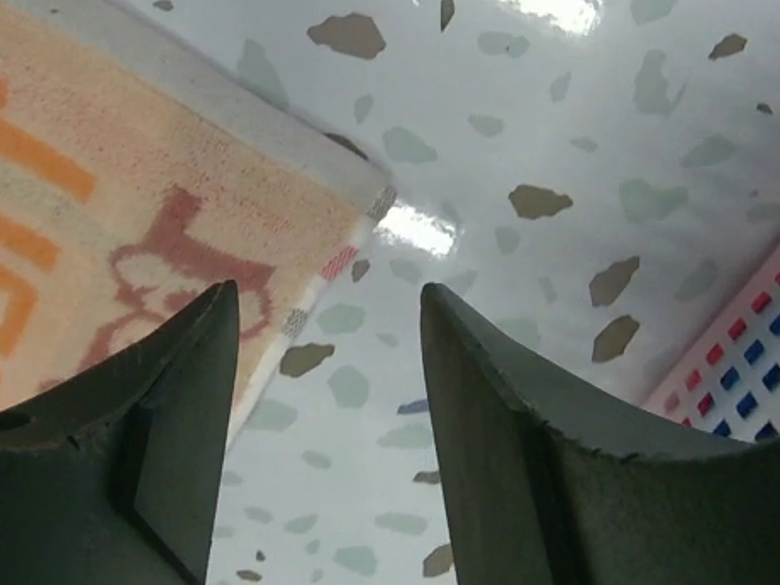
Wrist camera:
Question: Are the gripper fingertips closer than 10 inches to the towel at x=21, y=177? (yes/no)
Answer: yes

